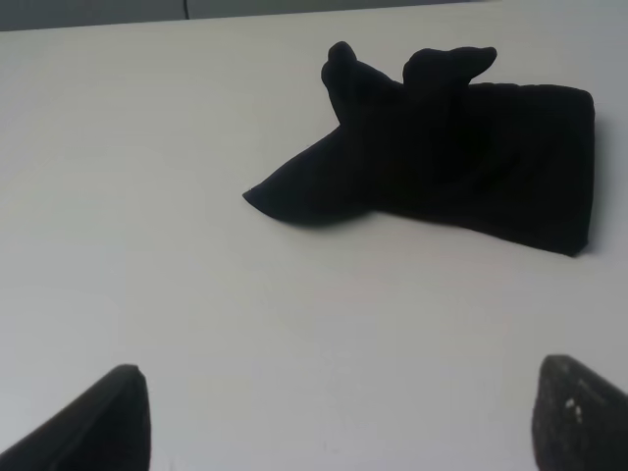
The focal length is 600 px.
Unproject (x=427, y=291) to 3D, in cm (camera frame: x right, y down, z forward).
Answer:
(8.5, 4.4, 44.4)

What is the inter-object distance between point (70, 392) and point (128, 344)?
46mm

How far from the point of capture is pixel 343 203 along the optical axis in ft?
1.600

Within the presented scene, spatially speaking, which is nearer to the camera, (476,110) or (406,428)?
(406,428)

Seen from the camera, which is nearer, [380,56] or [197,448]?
[197,448]

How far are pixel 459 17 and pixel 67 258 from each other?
1.605 ft

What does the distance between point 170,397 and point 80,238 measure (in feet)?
0.511

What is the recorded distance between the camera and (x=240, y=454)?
1.201 feet

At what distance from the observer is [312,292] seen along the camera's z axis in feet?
1.446

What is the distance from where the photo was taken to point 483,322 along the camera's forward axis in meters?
0.428

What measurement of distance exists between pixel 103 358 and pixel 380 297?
19.7 centimetres

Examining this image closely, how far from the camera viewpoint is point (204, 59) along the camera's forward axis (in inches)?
24.19

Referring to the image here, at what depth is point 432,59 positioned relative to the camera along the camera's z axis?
19.49 inches

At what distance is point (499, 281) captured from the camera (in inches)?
17.76

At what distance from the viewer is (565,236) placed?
46.3 cm

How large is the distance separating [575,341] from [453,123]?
0.193 m

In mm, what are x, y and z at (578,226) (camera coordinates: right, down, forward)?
(205, -5, 465)

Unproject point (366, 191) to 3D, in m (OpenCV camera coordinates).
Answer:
(0.044, -0.033, 0.489)

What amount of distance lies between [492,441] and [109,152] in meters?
0.384

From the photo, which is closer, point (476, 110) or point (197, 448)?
point (197, 448)

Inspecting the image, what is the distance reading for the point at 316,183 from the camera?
0.490 meters
